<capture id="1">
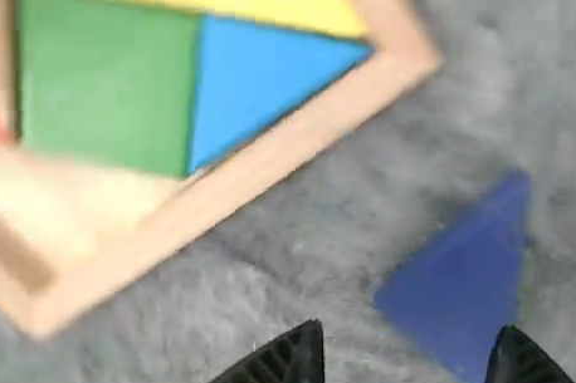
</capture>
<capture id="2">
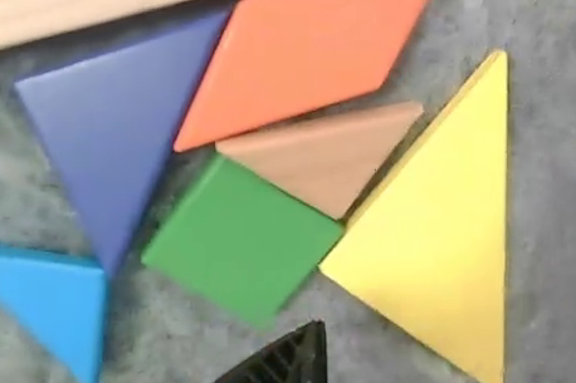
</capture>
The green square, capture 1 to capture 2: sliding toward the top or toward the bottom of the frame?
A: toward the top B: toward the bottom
B
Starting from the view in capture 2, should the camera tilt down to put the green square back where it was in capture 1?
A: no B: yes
B
